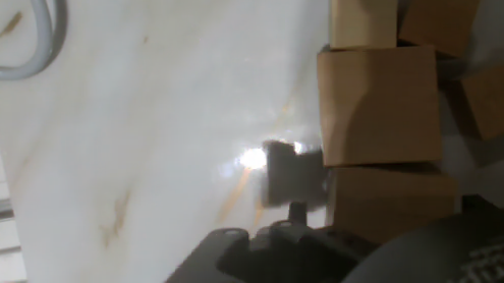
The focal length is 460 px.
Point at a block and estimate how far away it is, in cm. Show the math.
Pixel: (377, 83)
Opposite edges: (319, 110), (438, 102)
Apparent span = sqrt((438 - 319)^2 + (110 - 102)^2) = 119 px
Real span: about 5.2 cm
Distance = focal length * real span / apparent span = 460 * 5.2 / 119 = 20.1 cm
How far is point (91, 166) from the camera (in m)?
0.261
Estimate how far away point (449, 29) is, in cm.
21.3
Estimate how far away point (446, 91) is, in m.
0.246
